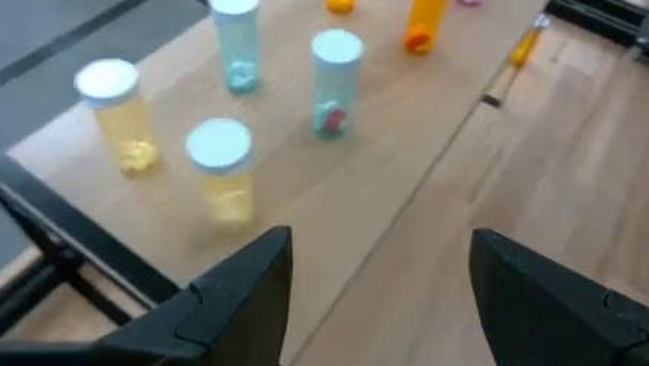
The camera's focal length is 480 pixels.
(1) Suppose the image is rotated so its left edge becomes the top edge. Would the white cap at 218,147 be above or below the yellow bottle at 106,78?
Solution: below
(2) If a scanner read this picture from top to bottom, which of the white cap at 218,147 or the yellow bottle at 106,78 would get scanned last?
Solution: the white cap
(3) If the white cap at 218,147 tows the yellow bottle at 106,78 behind it, which way is the pair heading in the image, right or left?
Solution: right
